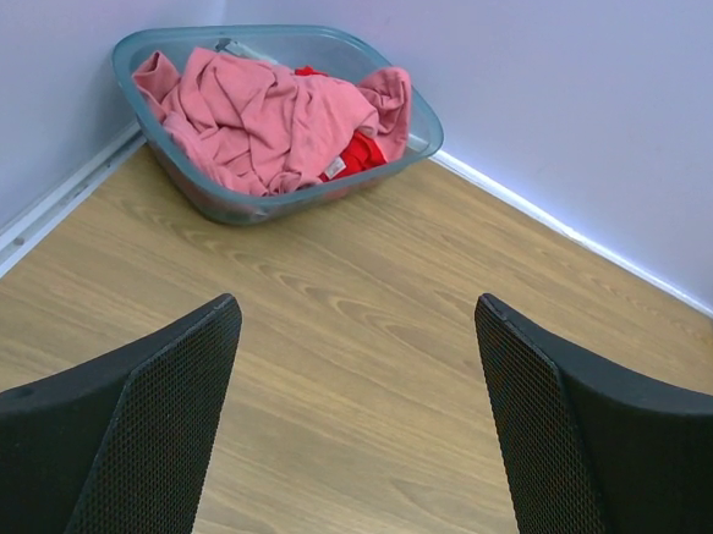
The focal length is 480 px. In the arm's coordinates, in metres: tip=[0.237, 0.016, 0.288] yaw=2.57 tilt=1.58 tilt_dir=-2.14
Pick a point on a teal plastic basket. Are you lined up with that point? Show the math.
Teal plastic basket: pixel (243, 207)
Going straight down, the gripper lands at: (203, 499)
Gap right in the image: about -0.026 m, ignoring height (the point only appears right of the landing spot because of the viewpoint)
Gap up in the image: about 0.223 m
Image right, in the arm's axes = (cos(yaw), sin(yaw)) = (cos(2.57), sin(2.57)) = (-0.841, 0.541)
Image up, in the arm's axes = (-sin(yaw), cos(yaw)) = (-0.541, -0.841)
Move = gap right * image right + gap up * image up = -0.026 * (-0.841, 0.541) + 0.223 * (-0.541, -0.841) = (-0.099, -0.202) m
Target = tip + move = (0.237, 0.016) + (-0.099, -0.202) = (0.138, -0.186) m
Length of the move = sqrt((-0.099)^2 + (-0.202)^2) = 0.225 m
Lined up (within 0.02 m)? 0.225 >= 0.02, so no
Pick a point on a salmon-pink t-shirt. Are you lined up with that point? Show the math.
Salmon-pink t-shirt: pixel (263, 119)
Going straight down, the gripper lands at: (203, 499)
Gap right in the image: about -0.029 m, ignoring height (the point only appears right of the landing spot because of the viewpoint)
Gap up in the image: about 0.350 m
Image right, in the arm's axes = (cos(yaw), sin(yaw)) = (cos(2.57), sin(2.57)) = (-0.841, 0.541)
Image up, in the arm's axes = (-sin(yaw), cos(yaw)) = (-0.541, -0.841)
Move = gap right * image right + gap up * image up = -0.029 * (-0.841, 0.541) + 0.350 * (-0.541, -0.841) = (-0.165, -0.310) m
Target = tip + move = (0.237, 0.016) + (-0.165, -0.310) = (0.072, -0.294) m
Length of the move = sqrt((-0.165)^2 + (-0.310)^2) = 0.351 m
Lined up (within 0.02 m)? 0.351 >= 0.02, so no
